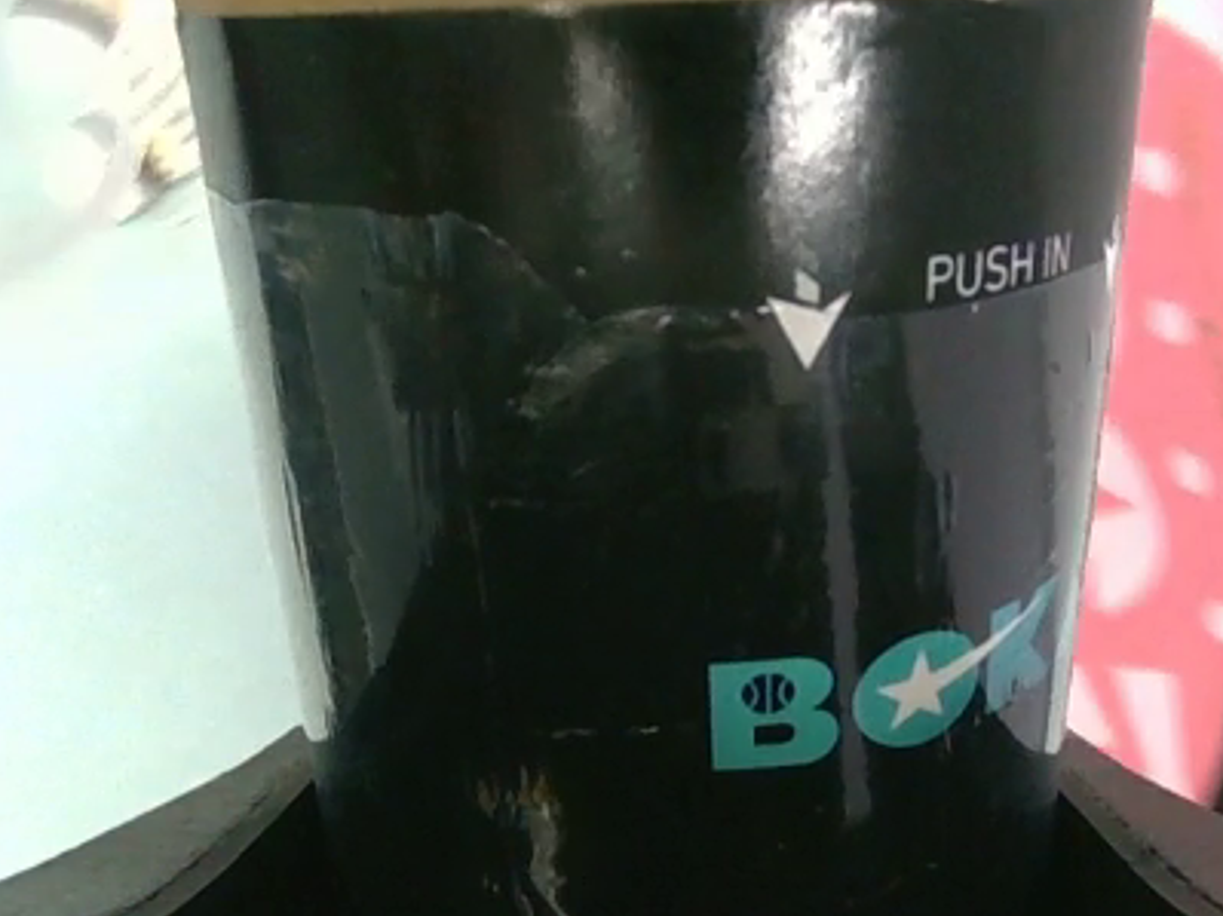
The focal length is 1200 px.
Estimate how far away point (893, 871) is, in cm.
8.6
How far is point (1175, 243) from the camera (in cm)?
49.4
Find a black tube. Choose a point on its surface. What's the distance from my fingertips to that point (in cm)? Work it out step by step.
Where the fingertips would meet: pixel (684, 700), depth ≈ 14.9 cm
Black tube: pixel (620, 742), depth ≈ 7.8 cm
Ahead = object depth - fingertip depth = 7.8 - 14.9 = -7.1 cm
Right of the fingertips ≈ -0.4 cm
Down from the fingertips ≈ -0.5 cm
Distance = √(ahead² + right² + down²) = √((-7.1)² + (-0.4)² + (-0.5)²) = 7.1 cm
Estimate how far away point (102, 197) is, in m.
0.334
